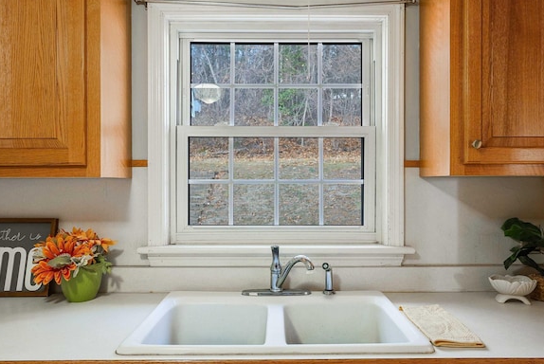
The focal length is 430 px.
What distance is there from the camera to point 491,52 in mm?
1455

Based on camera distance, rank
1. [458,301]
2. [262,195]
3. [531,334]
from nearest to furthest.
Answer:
[531,334] → [458,301] → [262,195]

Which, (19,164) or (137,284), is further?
(137,284)

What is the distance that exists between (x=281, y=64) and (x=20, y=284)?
4.66ft

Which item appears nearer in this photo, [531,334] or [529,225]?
[531,334]

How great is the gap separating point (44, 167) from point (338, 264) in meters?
1.18

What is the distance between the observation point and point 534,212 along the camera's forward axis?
71.7 inches

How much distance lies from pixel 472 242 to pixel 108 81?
5.22 feet

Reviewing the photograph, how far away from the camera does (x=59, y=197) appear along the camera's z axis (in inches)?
71.7

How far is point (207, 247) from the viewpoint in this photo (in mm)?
1796

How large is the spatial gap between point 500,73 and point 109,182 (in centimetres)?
155

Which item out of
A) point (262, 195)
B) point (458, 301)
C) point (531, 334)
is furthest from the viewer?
point (262, 195)

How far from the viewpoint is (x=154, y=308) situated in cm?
161

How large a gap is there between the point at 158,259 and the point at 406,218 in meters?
1.05

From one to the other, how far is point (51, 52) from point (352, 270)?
139cm

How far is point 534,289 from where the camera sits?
1.68m

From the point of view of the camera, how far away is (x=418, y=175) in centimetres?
183

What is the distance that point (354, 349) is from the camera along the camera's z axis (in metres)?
1.19

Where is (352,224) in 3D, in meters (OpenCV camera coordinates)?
(0.36, 0.19, 1.97)

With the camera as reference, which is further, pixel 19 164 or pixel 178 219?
pixel 178 219

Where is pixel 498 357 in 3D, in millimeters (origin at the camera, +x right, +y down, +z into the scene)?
(605, 468, 1153)

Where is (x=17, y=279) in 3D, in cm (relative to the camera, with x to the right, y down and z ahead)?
(-102, 39, 175)

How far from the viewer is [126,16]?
1.77 metres
